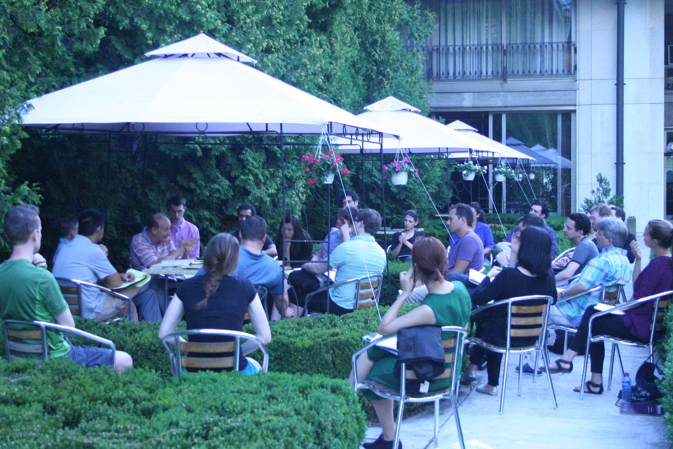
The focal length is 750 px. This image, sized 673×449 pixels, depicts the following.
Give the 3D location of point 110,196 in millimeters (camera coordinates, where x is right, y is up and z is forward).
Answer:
(-3013, 367, 10118)

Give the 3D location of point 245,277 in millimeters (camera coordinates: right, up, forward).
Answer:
(-665, -389, 5502)

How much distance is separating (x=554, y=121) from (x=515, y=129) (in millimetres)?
1103

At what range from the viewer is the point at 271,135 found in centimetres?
1162

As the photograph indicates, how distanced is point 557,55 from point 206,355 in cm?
1867

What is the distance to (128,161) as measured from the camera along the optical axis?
1044 cm

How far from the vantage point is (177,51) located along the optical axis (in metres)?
7.51

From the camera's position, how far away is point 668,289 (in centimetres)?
603

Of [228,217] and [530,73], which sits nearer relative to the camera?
[228,217]

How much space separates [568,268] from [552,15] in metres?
15.4

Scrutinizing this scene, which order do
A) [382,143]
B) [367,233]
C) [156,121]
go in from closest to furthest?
[156,121] → [367,233] → [382,143]

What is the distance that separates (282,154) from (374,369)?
2835 millimetres

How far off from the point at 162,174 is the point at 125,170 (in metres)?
0.67

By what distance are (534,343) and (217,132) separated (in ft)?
15.4

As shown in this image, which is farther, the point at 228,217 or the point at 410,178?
the point at 410,178

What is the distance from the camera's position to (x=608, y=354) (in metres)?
7.85

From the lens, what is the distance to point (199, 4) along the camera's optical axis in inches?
400

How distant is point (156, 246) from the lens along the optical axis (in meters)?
8.12

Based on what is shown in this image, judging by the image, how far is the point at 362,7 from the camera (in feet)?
55.6

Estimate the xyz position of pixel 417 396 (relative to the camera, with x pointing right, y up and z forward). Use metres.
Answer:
(0.47, -1.00, 4.36)

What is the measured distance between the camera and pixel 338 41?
48.6 ft

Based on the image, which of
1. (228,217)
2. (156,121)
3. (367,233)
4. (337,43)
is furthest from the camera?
(337,43)
